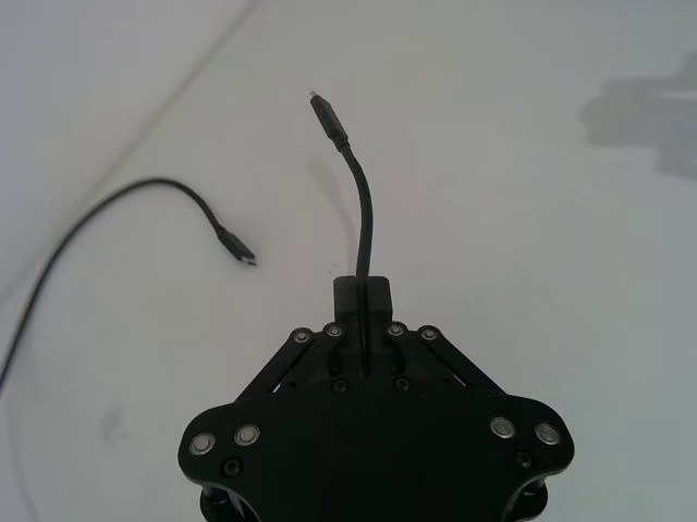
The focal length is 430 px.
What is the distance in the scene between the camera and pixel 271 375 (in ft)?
0.445

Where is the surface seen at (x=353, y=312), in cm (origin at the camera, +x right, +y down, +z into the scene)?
(0.2, 1.8, 15.9)

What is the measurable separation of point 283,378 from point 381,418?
1.60 inches

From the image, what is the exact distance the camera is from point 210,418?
10.6 cm

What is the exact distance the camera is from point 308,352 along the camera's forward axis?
14.3 centimetres

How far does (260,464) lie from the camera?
92 mm

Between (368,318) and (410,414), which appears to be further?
(368,318)

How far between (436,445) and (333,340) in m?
0.059

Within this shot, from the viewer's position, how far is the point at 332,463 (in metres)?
0.092

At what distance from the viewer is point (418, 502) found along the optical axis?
8.6 centimetres

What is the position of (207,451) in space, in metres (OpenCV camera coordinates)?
(-0.032, 0.043, 0.097)

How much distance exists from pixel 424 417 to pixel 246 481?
0.043 meters

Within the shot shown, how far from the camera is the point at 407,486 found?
0.088 m

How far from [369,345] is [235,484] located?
0.233 ft

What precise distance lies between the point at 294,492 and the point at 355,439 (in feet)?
0.059

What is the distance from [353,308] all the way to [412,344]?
0.087ft

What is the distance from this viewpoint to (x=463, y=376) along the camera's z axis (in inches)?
5.25

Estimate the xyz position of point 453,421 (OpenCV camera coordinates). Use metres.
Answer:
(0.025, 0.038, 0.103)

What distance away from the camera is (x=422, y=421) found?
10.3 cm
